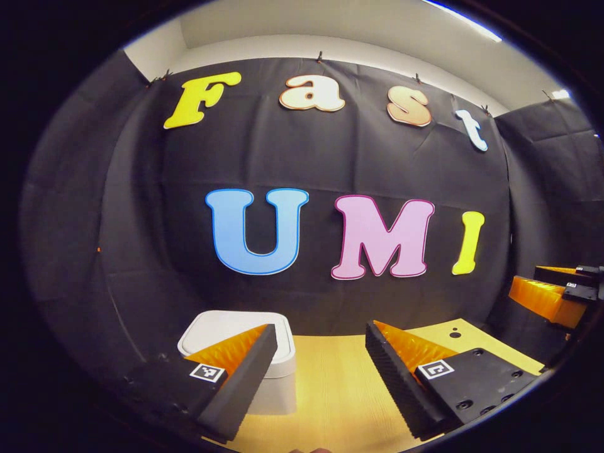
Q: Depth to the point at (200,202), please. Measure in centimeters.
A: 62.3 cm
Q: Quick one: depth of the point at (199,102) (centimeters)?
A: 59.6 cm
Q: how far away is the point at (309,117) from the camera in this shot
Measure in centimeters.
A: 60.5 cm
